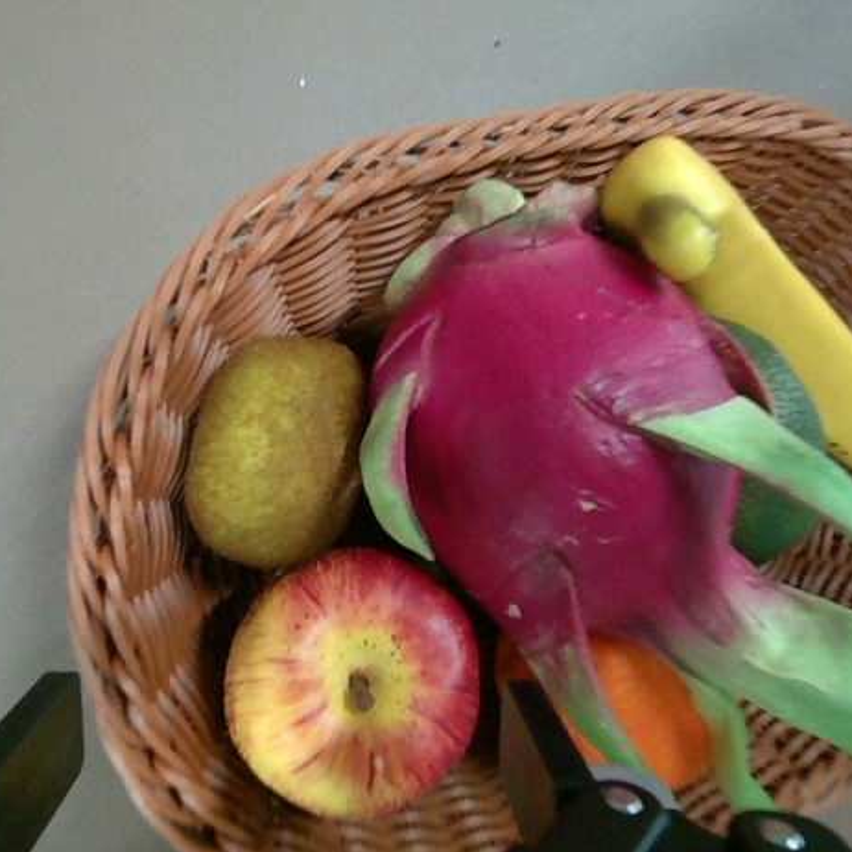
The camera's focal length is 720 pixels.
Q: Suppose an object were set at the exact midpoint of the apple at (355, 659) and the small orange fruit at (650, 699). Would it show up left of the apple at (355, 659) in the image? Format: JSON
A: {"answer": "no"}
Q: With respect to the small orange fruit at (650, 699), does a rightward slide of the gripper in the camera image move it toward it or away from it? Format: JSON
A: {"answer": "toward it"}
Q: Suppose the robot wants the banana at (670, 201) to leave its view as fast as possible. Should it rotate the camera right or left? Format: JSON
A: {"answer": "left"}
Q: With y growing downward, would a filter keeping objects whose y is greater than the y of the apple at (355, 659) keep the banana at (670, 201)? Format: JSON
A: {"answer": "no"}
Q: If the frame were rotated by one half-turn, where would the apple at (355, 659) sit relative to the banana at (670, 201), right or left? Format: JSON
A: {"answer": "right"}
Q: Suppose the image were accidentally flipped top-to-bottom. On which side of centre would the basket at (297, 259) then be, left or right? Format: JSON
A: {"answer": "left"}
